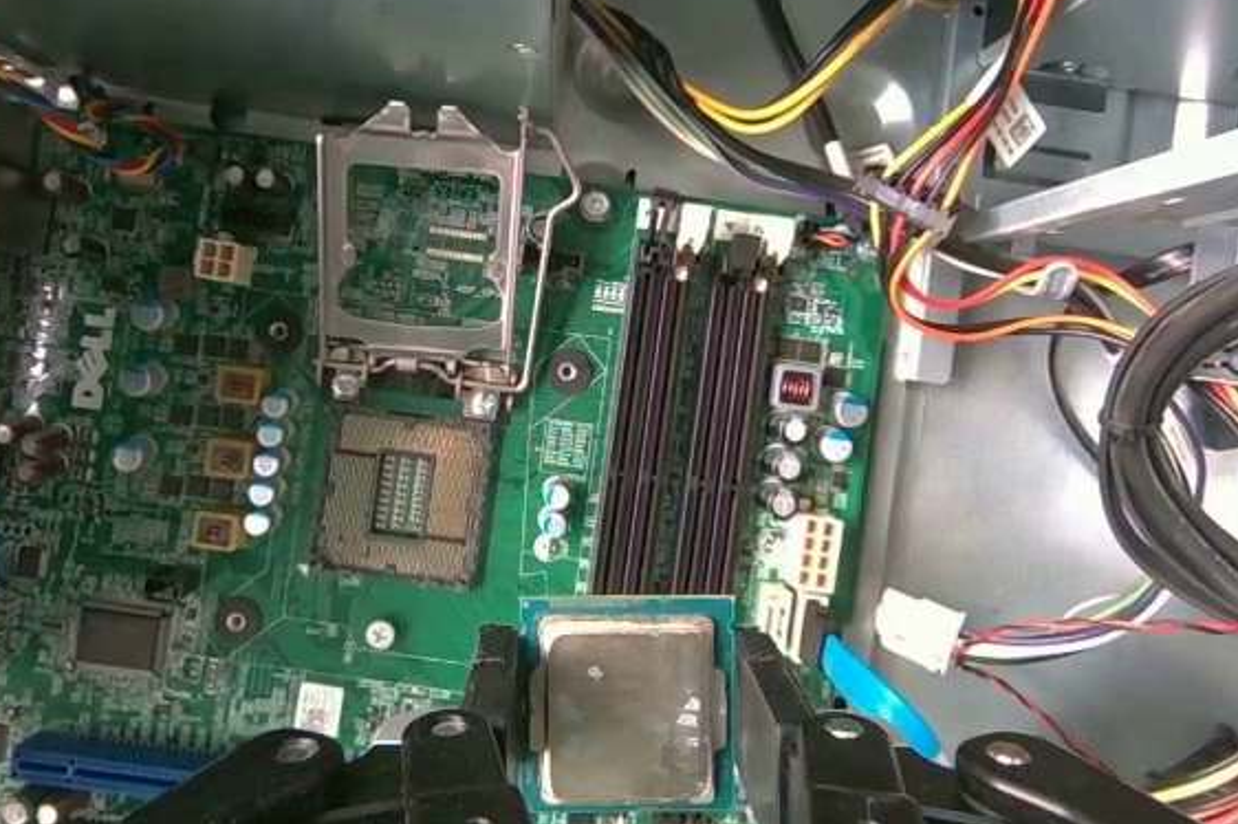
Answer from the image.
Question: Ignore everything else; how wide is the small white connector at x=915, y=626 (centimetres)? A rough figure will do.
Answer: 2cm

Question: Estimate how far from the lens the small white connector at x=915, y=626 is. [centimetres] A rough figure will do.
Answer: 22cm

